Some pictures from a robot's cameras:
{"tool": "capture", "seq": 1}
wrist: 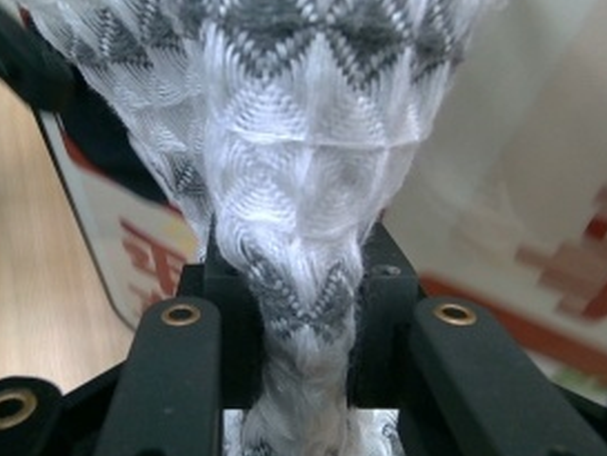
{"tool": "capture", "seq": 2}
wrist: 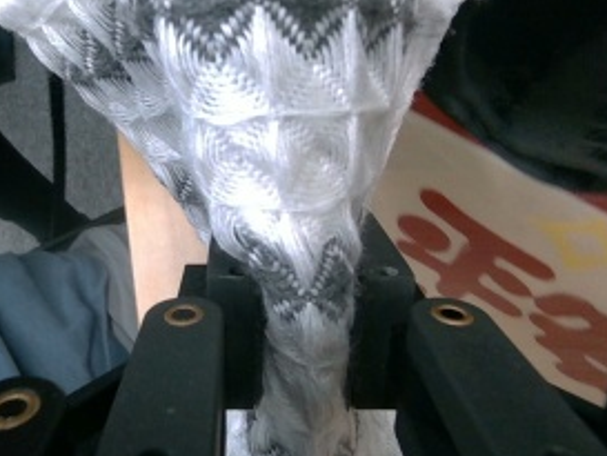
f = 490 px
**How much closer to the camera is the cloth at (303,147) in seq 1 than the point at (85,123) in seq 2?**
39.9 inches

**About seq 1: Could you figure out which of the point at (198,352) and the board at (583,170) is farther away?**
The board at (583,170)

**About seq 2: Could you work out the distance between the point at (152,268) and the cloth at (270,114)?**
Around 9.3 inches

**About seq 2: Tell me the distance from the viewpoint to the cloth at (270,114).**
Around 2.5 inches

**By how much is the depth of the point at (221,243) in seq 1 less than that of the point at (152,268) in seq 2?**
8.1 inches

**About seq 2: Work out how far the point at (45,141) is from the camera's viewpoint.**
Around 42.5 inches

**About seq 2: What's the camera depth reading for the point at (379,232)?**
Around 3.7 inches

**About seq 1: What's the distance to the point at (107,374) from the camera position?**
Around 2.7 inches

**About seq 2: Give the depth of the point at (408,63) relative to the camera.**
Around 2.7 inches

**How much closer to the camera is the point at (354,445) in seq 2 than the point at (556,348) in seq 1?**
2.3 inches

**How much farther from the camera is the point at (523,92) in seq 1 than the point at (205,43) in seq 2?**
1.7 inches

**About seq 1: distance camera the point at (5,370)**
Around 12.7 inches

